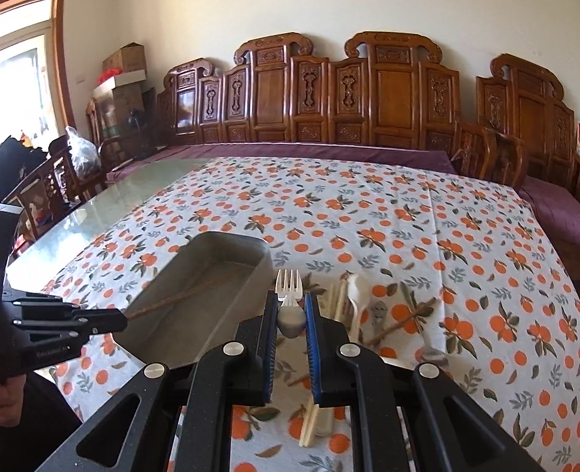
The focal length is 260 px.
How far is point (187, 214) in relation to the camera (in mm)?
529

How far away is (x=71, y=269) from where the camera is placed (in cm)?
40.0

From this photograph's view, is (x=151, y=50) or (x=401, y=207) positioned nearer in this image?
(x=401, y=207)

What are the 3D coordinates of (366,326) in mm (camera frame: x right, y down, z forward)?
(86, 102, 269)

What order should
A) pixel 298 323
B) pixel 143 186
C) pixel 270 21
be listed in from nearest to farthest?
pixel 298 323 → pixel 143 186 → pixel 270 21

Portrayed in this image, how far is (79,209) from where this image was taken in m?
0.686

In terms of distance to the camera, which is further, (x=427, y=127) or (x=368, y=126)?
(x=368, y=126)

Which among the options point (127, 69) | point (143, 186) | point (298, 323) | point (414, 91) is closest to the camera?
point (298, 323)

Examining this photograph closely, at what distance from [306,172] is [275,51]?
3.554ft

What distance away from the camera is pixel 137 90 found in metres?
1.582

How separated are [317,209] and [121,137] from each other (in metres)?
1.761

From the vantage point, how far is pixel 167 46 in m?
1.456

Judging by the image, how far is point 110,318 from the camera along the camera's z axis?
181 mm

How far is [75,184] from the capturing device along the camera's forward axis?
3.636 ft

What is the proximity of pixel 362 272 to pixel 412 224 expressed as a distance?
0.163 m

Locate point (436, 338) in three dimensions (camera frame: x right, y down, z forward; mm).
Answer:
(165, 115, 238)

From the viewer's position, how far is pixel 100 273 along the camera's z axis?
38.4 cm

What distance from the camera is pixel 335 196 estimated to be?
53.2 cm

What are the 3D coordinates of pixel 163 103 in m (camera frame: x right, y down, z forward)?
(-1.022, -1.070, 1.684)

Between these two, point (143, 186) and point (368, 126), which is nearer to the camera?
point (143, 186)

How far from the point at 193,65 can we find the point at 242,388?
1.991m

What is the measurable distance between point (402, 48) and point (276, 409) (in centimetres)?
147.8

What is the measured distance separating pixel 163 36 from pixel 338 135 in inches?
65.98
